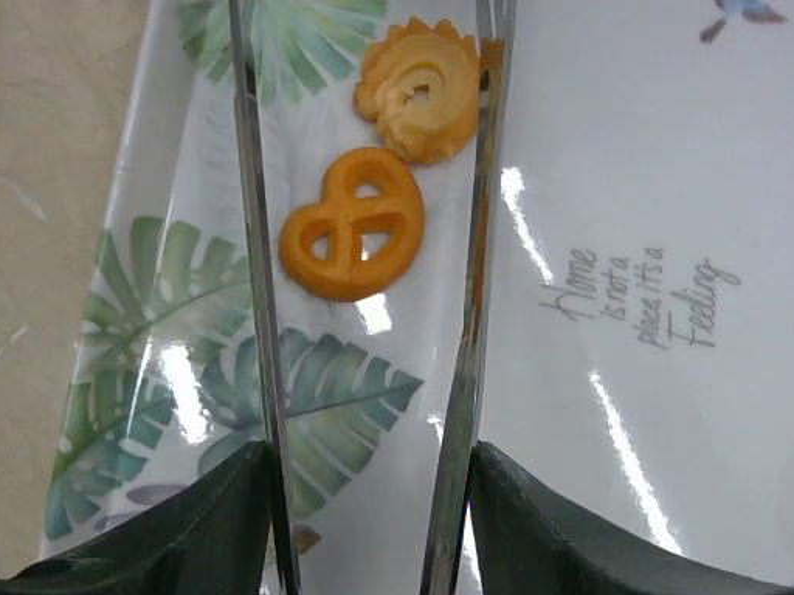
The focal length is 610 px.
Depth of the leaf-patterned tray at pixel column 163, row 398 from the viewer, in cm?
approximately 18 centimeters

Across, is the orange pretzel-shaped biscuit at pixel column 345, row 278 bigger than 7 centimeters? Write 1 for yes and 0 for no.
0

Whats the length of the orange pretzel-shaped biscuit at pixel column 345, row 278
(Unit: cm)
approximately 5 centimeters

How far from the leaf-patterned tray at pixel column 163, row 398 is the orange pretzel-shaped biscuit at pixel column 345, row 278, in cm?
approximately 6 centimeters

